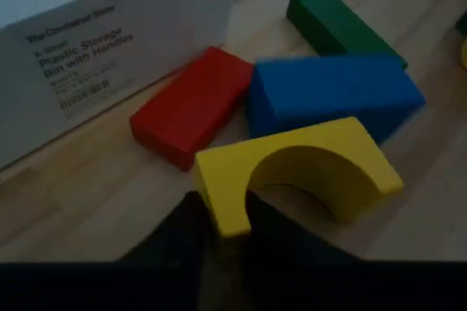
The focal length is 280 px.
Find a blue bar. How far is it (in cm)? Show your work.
Pixel: (333, 86)
Opposite edges: (249, 92), (424, 101)
Apparent size = √((424 - 249)² + (101 - 92)²) = 175 px
Actual size ≈ 6.8 cm
Distance = focal length × actual size / apparent size = 280 × 6.8 / 175 = 10.9 cm
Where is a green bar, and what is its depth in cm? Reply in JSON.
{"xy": [342, 31], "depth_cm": 15.1}
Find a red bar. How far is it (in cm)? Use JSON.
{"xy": [190, 103], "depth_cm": 12.2}
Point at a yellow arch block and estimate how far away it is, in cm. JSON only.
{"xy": [297, 173], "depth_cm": 11.0}
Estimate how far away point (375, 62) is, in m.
0.12
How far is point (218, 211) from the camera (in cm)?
8.3
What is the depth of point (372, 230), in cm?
11.1
